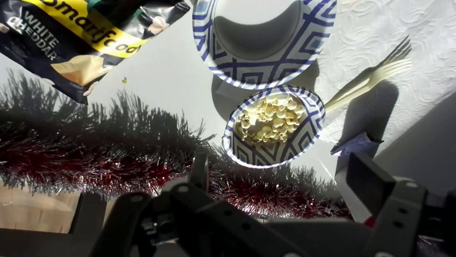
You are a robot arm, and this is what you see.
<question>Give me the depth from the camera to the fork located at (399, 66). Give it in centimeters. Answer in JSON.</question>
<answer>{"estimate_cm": 36.5}</answer>
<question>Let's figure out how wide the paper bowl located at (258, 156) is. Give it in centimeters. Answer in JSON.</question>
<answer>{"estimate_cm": 14.4}</answer>
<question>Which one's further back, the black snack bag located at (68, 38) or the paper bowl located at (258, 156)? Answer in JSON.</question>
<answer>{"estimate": "paper bowl"}</answer>
